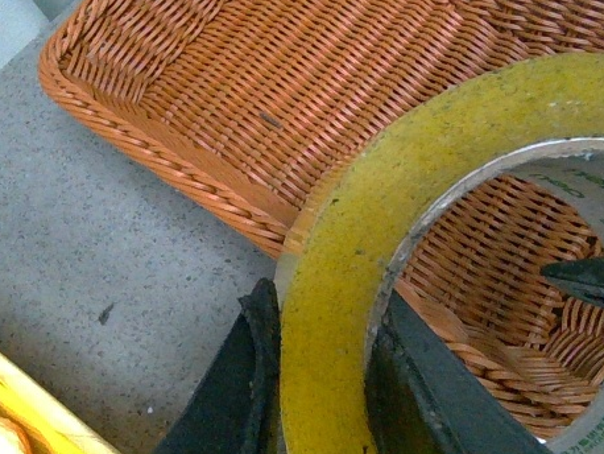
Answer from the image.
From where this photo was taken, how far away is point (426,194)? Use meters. The depth is 0.088 m.
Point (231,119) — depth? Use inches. Maybe 12.7 in.
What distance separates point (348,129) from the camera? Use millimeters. About 309 mm.
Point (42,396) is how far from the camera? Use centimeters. About 21.1 cm from the camera.
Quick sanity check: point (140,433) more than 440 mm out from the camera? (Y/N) N
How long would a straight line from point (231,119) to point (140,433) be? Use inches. Straight line: 7.3 in.
